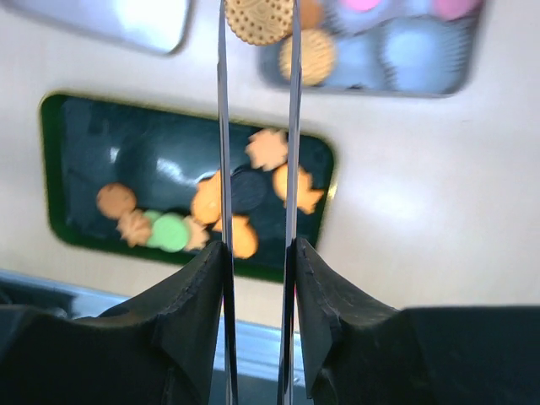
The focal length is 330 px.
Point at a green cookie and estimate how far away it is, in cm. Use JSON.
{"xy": [171, 232], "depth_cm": 37.7}
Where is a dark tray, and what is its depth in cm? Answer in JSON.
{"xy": [99, 143], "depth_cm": 36.5}
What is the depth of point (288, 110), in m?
0.345
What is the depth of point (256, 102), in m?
0.345
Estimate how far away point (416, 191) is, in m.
0.372
